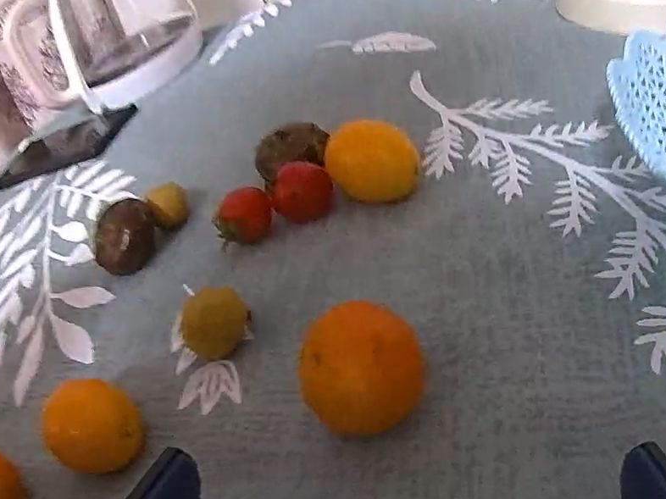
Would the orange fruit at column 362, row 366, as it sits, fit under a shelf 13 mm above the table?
No.
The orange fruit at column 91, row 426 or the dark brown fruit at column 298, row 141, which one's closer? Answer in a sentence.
The nearer one is the orange fruit.
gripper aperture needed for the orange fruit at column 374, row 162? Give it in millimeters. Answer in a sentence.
I'd put it at 43 mm.
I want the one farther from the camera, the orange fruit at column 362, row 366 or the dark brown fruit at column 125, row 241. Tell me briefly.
Probably the dark brown fruit.
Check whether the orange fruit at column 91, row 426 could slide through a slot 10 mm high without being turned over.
No.
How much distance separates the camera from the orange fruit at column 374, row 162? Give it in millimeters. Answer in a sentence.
The orange fruit at column 374, row 162 sits about 222 mm away.
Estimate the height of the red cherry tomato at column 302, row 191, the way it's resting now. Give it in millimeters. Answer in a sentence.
It's 21 mm tall.
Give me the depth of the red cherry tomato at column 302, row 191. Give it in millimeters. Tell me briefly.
Somewhere near 231 mm.
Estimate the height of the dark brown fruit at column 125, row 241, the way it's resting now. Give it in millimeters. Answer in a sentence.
It's 27 mm tall.
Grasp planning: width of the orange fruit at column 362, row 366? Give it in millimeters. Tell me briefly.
37 mm wide.
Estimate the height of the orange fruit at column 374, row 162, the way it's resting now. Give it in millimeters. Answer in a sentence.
It's 31 mm tall.
